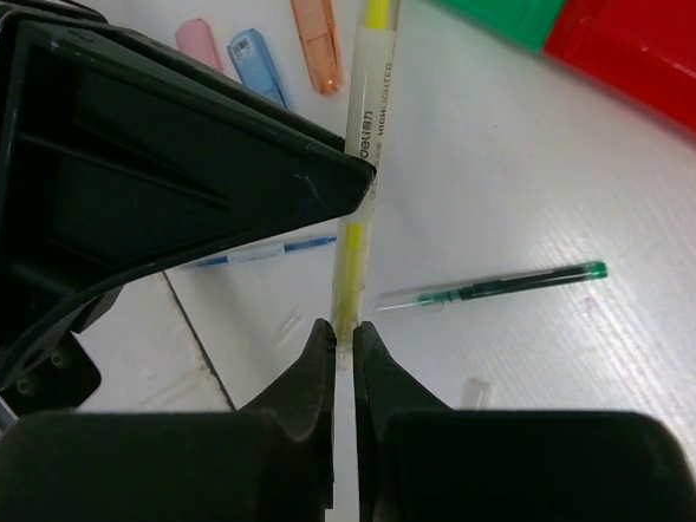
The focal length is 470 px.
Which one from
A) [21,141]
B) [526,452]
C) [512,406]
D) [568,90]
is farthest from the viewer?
[512,406]

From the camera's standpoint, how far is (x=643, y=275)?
0.262 meters

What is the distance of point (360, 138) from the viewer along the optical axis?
0.115m

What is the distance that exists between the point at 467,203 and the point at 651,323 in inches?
4.95

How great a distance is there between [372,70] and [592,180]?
0.208 m

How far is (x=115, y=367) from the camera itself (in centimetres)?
39.7

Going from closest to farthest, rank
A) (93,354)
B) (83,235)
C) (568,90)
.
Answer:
(83,235)
(568,90)
(93,354)

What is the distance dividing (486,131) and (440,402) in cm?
23.6

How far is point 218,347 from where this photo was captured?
1.194ft

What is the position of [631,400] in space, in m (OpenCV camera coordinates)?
(0.166, 0.082, 0.269)

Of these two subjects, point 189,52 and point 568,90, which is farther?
point 189,52

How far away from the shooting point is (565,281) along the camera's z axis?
0.271m

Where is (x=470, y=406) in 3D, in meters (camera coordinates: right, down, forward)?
(0.080, 0.095, 0.300)

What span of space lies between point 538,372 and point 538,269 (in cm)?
6.4

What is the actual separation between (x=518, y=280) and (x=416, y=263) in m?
0.064

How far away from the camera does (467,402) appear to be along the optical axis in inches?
11.86

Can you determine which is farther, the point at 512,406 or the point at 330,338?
the point at 512,406

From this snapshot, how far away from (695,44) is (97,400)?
1.634 ft

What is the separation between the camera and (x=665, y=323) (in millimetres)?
260

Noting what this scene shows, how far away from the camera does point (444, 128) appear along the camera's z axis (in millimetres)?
293

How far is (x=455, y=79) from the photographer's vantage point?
0.289 meters

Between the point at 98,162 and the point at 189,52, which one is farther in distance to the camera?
the point at 189,52

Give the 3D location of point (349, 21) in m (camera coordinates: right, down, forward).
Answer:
(0.001, -0.160, 0.308)
